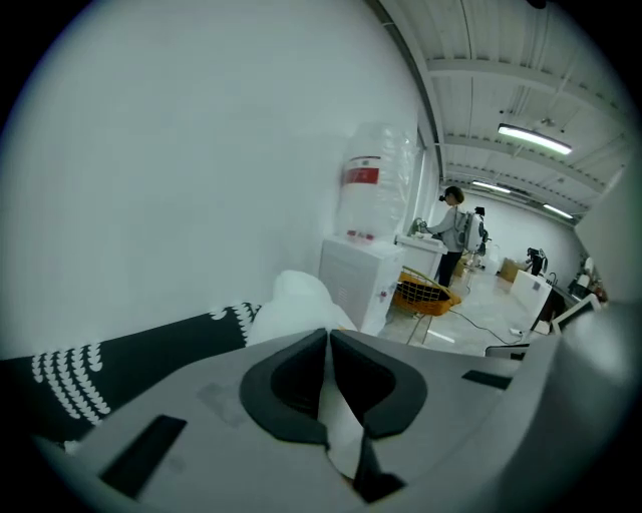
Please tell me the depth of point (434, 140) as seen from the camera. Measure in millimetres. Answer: 2120mm
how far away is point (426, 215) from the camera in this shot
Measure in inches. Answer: 127.8in
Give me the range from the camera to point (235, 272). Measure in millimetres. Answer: 402mm
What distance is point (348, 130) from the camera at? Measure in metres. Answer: 0.549m
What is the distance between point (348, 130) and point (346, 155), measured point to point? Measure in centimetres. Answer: 12.6cm
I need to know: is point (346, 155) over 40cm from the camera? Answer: yes
